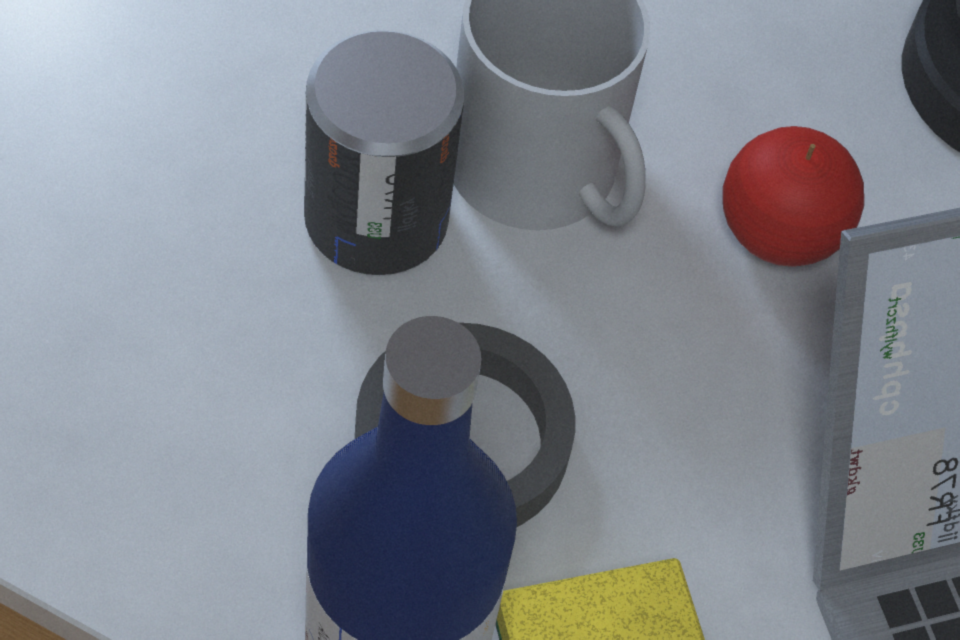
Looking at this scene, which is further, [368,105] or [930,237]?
[368,105]

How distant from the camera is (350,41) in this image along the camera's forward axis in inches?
35.60

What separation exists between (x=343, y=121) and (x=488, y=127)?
8.6 centimetres

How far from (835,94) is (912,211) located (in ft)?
0.274

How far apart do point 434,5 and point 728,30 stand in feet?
0.542

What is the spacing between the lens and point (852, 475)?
850 millimetres

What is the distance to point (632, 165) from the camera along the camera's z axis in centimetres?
91.1

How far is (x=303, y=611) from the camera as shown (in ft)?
2.856

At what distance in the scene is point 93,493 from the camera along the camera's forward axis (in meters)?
0.892

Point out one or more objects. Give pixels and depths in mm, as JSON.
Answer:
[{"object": "can", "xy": [380, 151], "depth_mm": 876}, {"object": "bottle", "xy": [412, 506], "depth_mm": 646}]

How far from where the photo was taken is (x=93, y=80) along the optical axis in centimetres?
101.7

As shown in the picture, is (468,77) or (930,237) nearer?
(930,237)

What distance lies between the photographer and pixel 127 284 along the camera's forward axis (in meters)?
0.953

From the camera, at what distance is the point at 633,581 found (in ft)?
2.830

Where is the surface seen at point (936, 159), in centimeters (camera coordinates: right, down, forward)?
(24.7, -8.7, 103.8)

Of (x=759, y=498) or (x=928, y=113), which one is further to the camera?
(x=928, y=113)

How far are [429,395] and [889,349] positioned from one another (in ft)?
0.968

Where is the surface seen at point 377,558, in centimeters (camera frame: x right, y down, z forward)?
(-3.5, 8.2, 66.3)
